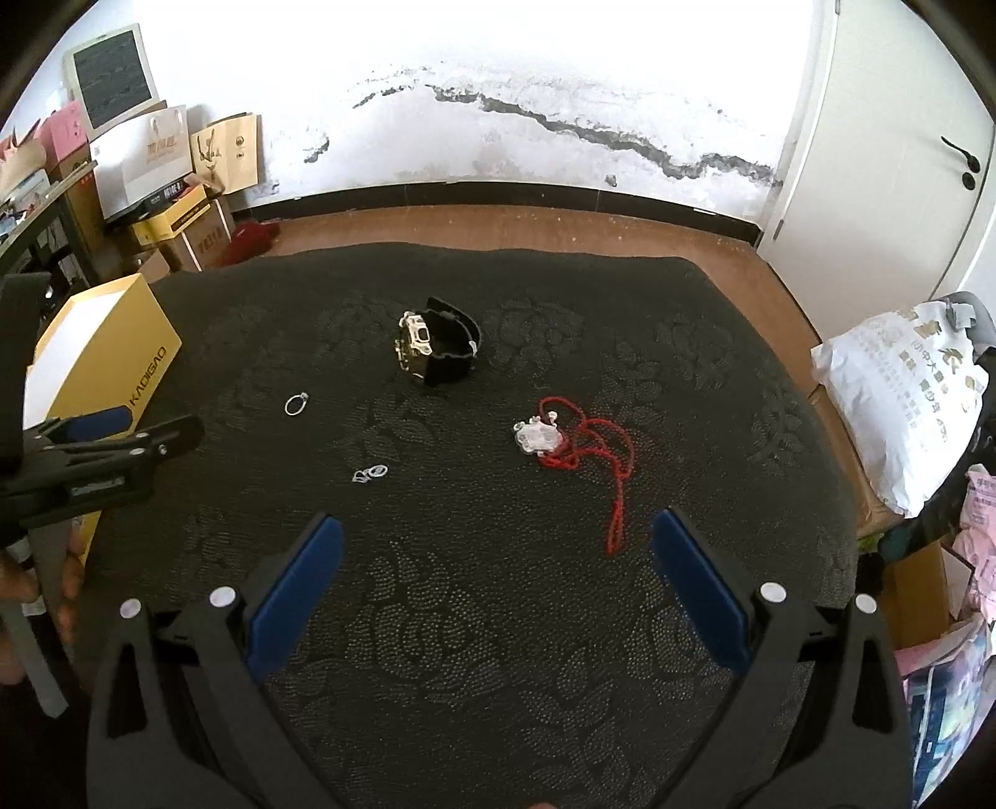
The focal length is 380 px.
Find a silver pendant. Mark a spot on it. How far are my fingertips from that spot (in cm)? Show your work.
Where the fingertips would meet: pixel (503, 513), depth: about 12.9 cm
Silver pendant: pixel (537, 436), depth: about 26.0 cm
Forward = object depth - fingertip depth = 26.0 - 12.9 = 13.1 cm
Right of the fingertips: about 2.4 cm
Down from the fingertips: about -1.7 cm
Total distance = sqrt(forward^2 + right^2 + down^2) = sqrt(13.1^2 + 2.4^2 + (-1.7)^2) = 13.4 cm
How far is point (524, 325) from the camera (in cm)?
33.8
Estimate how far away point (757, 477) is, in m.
0.25
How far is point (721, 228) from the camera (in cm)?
139.3
